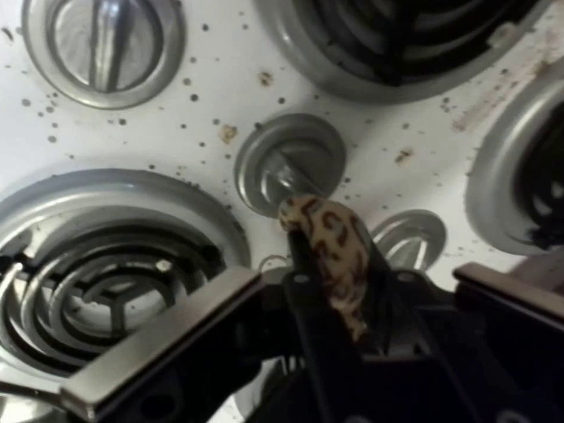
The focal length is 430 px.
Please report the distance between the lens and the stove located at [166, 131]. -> The depth is 7.1 in.
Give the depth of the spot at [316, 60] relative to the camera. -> Depth: 6.7 in.
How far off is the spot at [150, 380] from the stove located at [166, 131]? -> Estimated: 4.6 in.
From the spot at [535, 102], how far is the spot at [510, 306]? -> roughly 5.4 in
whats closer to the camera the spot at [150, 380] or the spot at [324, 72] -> The spot at [150, 380].
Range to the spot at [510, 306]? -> I'd say 4.5 in.
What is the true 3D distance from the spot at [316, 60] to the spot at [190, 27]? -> approx 2.0 in
